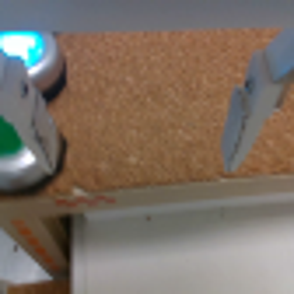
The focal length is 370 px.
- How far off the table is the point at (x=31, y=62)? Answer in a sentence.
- Its height is 41 millimetres.
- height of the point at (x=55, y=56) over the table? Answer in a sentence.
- It's 35 millimetres up.
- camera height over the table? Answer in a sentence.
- The camera is at 265 millimetres.
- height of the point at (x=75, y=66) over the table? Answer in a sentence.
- Its height is 0 millimetres.
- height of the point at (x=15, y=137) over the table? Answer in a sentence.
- Its height is 45 millimetres.
